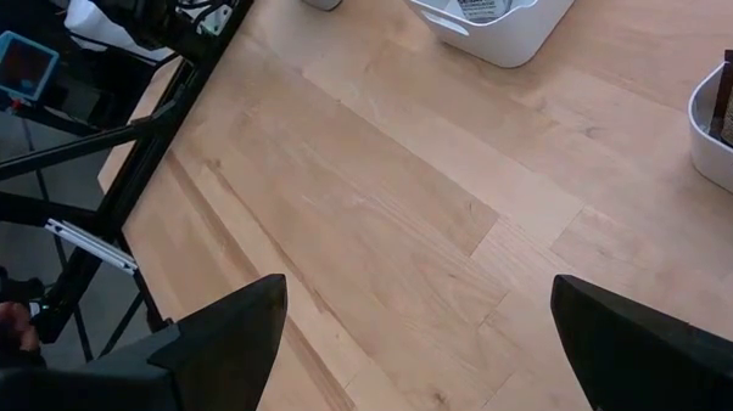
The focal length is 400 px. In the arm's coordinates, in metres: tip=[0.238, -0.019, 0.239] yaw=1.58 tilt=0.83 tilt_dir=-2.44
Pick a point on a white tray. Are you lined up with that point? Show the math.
White tray: at (729, 169)
Where the gripper would land if lowered straight down: (578, 308)
Error right in the image ≈ 0.100 m
Error up in the image ≈ 0.080 m
Image right, in the arm's axes = (cos(yaw), sin(yaw)) = (cos(1.58), sin(1.58)) = (-0.009, 1.000)
Image up, in the arm's axes = (-sin(yaw), cos(yaw)) = (-1.000, -0.009)
Move = error right * image right + error up * image up = 0.100 * (-0.009, 1.000) + 0.080 * (-1.000, -0.009) = (-0.081, 0.099) m
New position = tip + move = (0.238, -0.019) + (-0.081, 0.099) = (0.157, 0.080) m
Distance to move = sqrt((-0.081)^2 + 0.099^2) = 0.128 m
Lined up (within 0.02 m)? 0.128 >= 0.02, so no
